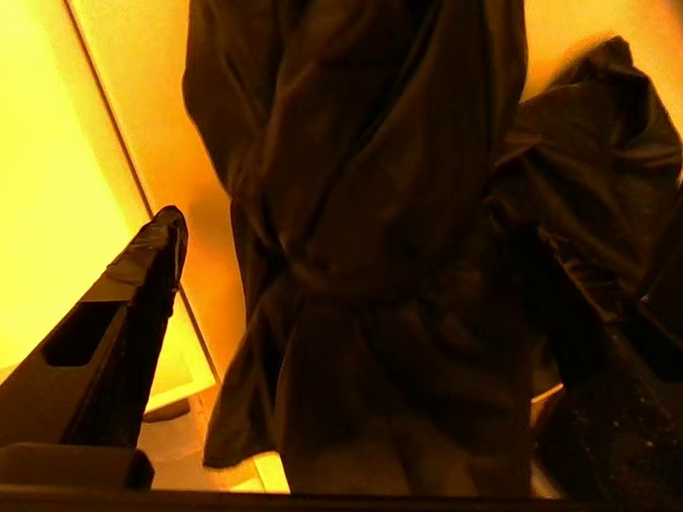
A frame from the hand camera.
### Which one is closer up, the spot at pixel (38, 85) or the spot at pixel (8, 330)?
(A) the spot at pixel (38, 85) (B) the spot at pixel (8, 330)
(A)

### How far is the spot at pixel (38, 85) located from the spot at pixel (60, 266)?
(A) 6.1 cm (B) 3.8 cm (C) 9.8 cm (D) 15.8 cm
(C)

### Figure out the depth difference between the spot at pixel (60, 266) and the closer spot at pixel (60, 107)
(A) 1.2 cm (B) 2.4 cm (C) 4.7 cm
(C)

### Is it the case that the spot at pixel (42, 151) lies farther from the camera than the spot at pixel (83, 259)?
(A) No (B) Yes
(A)

